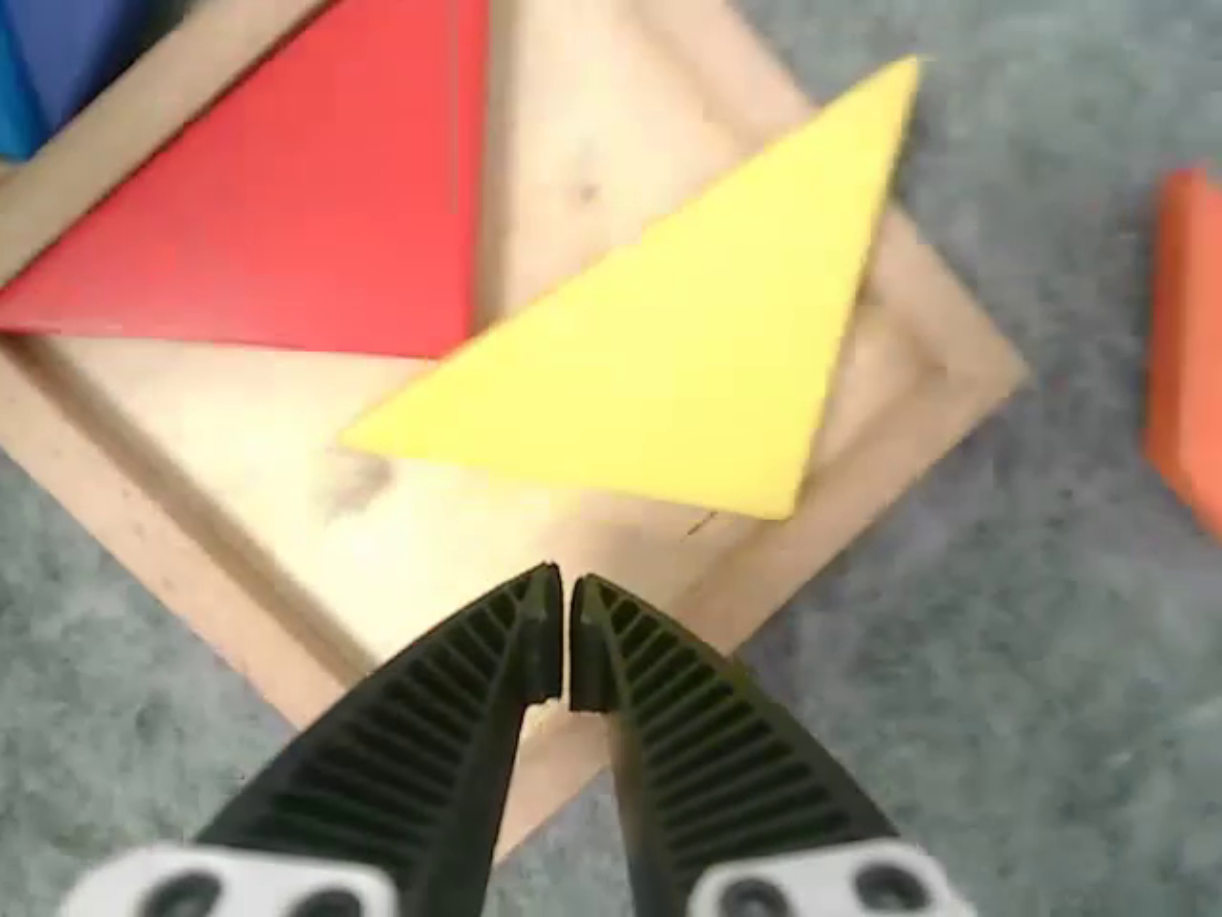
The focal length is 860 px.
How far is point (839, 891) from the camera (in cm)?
7.2
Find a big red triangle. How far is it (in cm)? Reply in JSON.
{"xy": [308, 191], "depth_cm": 13.9}
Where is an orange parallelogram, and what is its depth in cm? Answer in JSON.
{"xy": [1188, 344], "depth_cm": 14.3}
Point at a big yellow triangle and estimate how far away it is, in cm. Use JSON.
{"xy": [678, 365], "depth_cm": 14.3}
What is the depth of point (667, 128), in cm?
14.3
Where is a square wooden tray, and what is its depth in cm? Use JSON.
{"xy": [212, 575], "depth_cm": 13.6}
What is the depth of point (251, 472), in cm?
14.2
